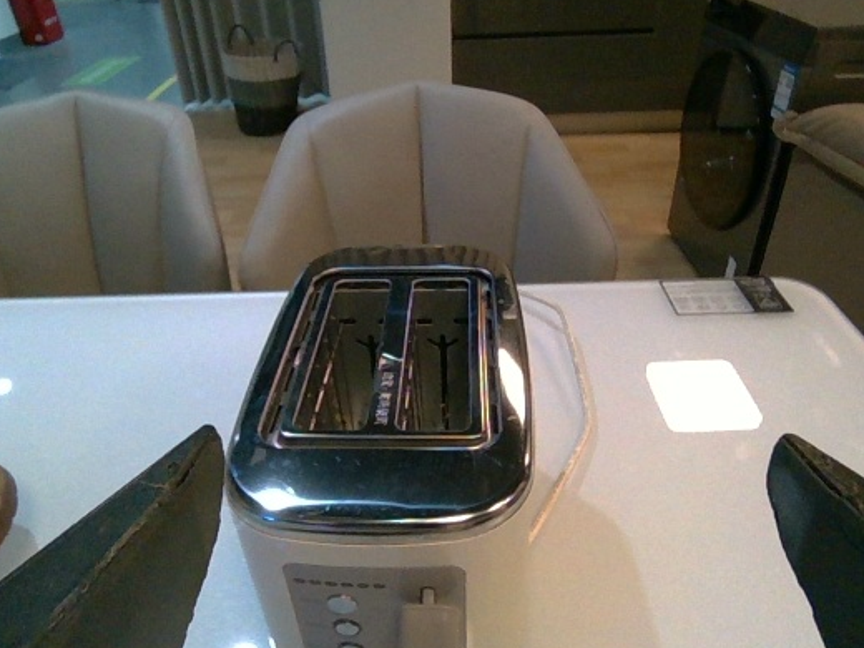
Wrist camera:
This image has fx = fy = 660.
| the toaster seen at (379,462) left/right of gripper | left |
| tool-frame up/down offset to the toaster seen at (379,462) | 14.8 cm down |
